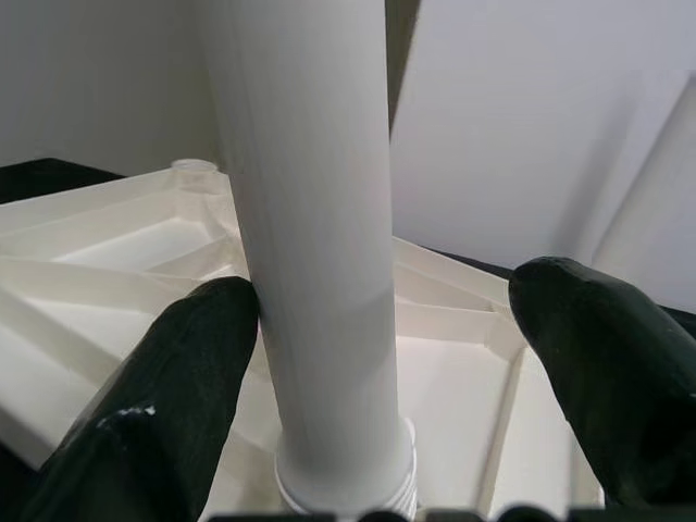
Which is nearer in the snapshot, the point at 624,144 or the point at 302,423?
the point at 302,423

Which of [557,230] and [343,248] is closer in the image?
[343,248]

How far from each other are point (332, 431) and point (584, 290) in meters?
0.06

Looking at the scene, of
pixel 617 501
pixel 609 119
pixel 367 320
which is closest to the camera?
pixel 617 501

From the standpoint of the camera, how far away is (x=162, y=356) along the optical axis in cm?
6.5

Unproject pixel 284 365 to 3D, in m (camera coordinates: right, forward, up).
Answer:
(-0.014, 0.100, -0.025)

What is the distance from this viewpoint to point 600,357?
6.8 cm

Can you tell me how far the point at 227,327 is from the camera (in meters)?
0.08

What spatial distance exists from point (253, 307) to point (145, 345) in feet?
0.09

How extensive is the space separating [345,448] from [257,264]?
0.05 m

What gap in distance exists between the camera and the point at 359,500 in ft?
0.34

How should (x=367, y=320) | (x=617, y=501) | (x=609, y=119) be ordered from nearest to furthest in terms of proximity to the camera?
(x=617, y=501) < (x=367, y=320) < (x=609, y=119)

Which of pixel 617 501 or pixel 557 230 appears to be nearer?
pixel 617 501

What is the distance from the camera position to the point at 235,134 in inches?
3.16

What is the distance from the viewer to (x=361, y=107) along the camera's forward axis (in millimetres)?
80

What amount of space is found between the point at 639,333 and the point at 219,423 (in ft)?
0.22

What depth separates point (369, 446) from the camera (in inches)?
4.17

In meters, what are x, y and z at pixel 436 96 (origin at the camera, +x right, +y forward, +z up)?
(0.092, 0.457, 0.165)

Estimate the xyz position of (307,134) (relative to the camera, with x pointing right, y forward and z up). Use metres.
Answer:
(-0.007, 0.078, 0.021)

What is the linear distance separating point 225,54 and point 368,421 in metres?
0.08

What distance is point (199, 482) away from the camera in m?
0.07

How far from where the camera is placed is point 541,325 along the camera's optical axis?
0.09m

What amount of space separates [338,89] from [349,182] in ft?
0.06
